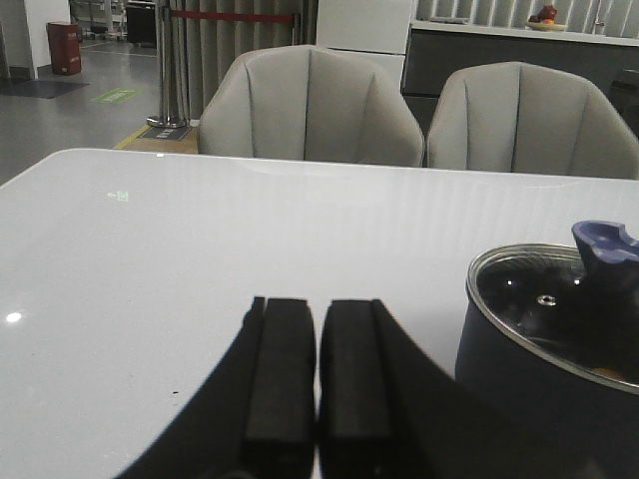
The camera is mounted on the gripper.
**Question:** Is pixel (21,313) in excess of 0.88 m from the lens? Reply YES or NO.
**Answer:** NO.

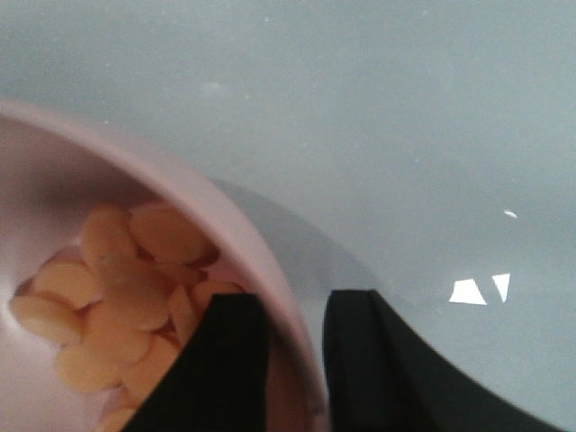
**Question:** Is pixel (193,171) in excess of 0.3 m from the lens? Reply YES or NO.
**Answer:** NO.

